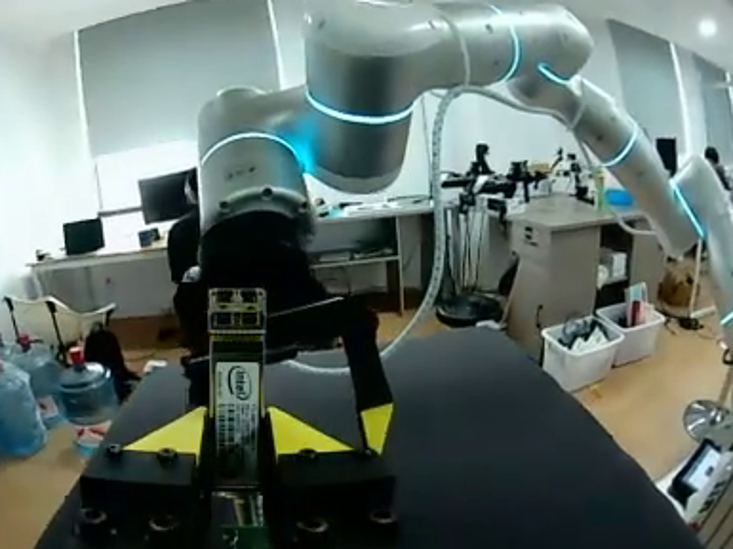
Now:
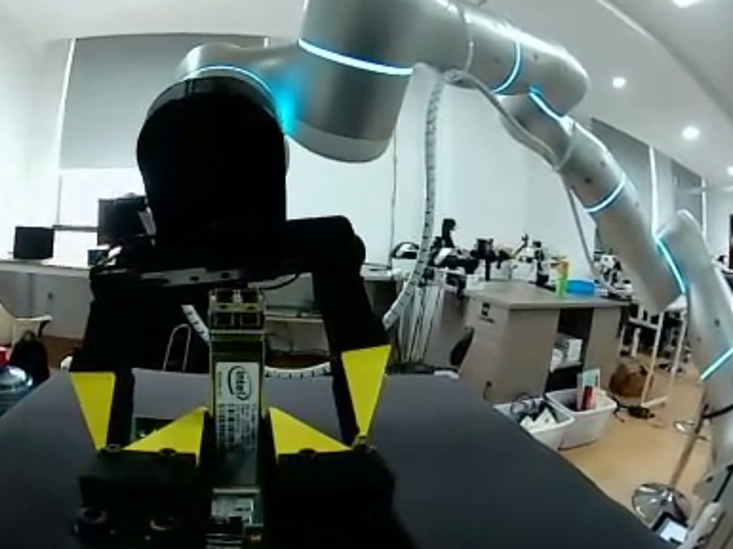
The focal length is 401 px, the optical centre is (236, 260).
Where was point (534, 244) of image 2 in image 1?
[568, 157]
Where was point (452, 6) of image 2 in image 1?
[443, 24]
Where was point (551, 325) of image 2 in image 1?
[593, 242]
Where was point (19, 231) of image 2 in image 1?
[67, 228]
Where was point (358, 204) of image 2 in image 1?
hidden
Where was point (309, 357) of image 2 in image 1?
[367, 296]
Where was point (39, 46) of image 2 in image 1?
[43, 45]
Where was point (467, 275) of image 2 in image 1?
[507, 199]
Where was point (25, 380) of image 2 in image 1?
[104, 372]
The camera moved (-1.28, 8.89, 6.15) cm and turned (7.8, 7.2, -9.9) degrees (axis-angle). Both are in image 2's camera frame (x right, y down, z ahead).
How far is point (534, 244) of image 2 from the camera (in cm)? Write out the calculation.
Same point in image 1: (568, 157)
Lens distortion: too large to triangulate
Estimated depth ≈ 241.7 cm
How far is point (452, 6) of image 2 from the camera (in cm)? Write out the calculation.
Same point in image 1: (443, 24)
Lens distortion: too large to triangulate
Estimated depth ≈ 26.8 cm
